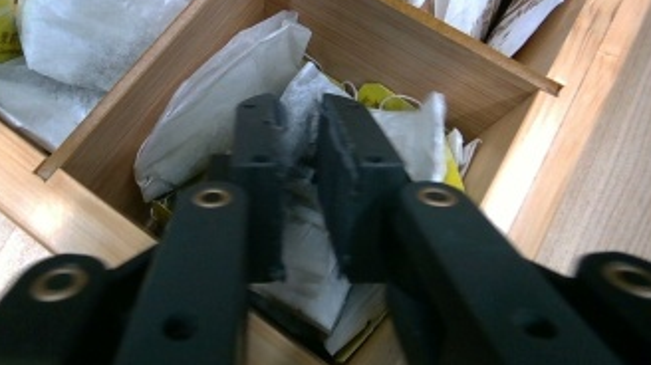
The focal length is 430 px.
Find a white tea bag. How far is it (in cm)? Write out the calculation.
Pixel: (251, 68)
Edge pixels: (139, 187), (295, 18)
Size in the image = sqrt((295 - 139)**2 + (187 - 18)**2) = 230 px
Physical size ~ 5.7 cm
Distance from the camera = focal length * physical size / size in the image = 430 * 5.7 / 230 = 10.7 cm
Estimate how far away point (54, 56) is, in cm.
11.0
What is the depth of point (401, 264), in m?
0.061
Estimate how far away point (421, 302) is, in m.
0.057
